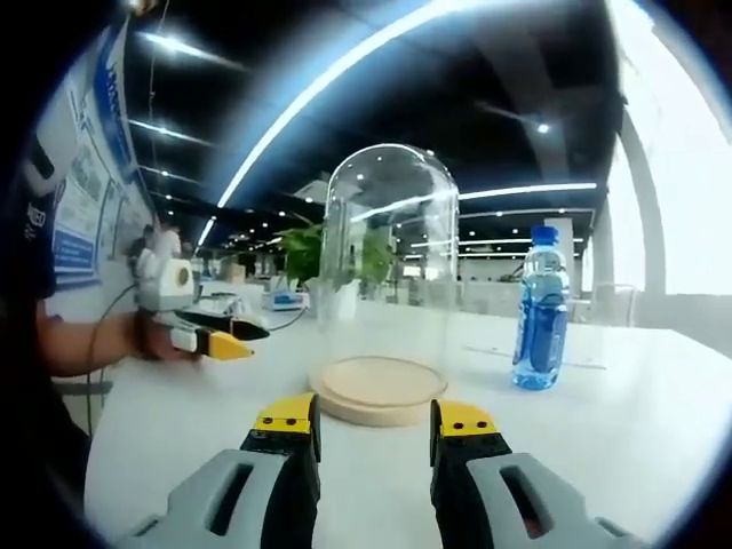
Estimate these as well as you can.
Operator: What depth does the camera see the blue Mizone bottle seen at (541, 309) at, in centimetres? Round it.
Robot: 24
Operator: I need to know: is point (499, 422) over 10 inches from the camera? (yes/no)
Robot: No
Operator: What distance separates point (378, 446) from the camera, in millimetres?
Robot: 151
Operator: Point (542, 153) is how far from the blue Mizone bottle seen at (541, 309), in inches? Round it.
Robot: 138
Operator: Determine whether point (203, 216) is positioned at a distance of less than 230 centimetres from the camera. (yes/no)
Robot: No
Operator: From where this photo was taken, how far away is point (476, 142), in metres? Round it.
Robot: 2.59
